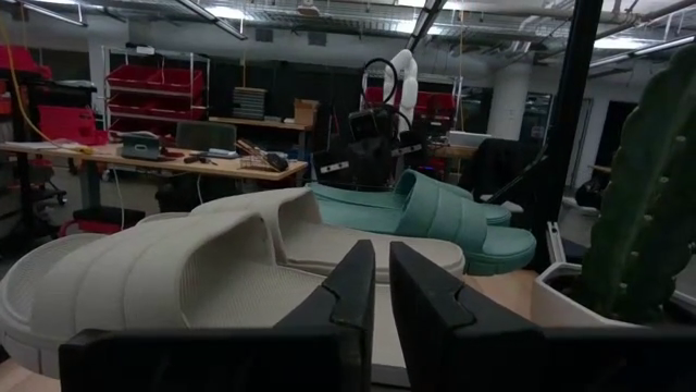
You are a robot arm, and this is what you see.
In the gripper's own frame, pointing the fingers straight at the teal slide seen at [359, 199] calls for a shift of 0.1 cm right and 10.1 cm down.
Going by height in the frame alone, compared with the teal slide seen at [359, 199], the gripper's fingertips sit lower.
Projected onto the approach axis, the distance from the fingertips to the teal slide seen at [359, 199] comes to 33.2 cm.
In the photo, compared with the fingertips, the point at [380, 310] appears lower.
